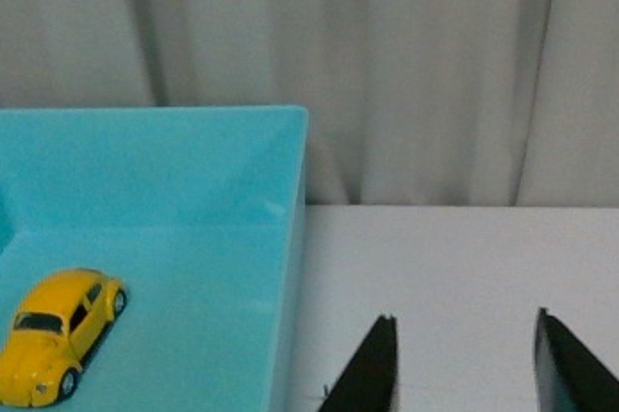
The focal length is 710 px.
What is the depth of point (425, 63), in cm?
51.7
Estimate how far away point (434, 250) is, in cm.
54.0
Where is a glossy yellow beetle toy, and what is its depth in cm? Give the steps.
Location: (54, 337)
Endpoints: (12, 405), (92, 271)
Apparent span = √((92 - 12)² + (405 - 271)²) = 156 px
Actual span ≈ 9.0 cm
Distance from the camera = focal length · actual span / apparent span = 710 · 9.0 / 156 = 41.0 cm
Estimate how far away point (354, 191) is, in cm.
59.6
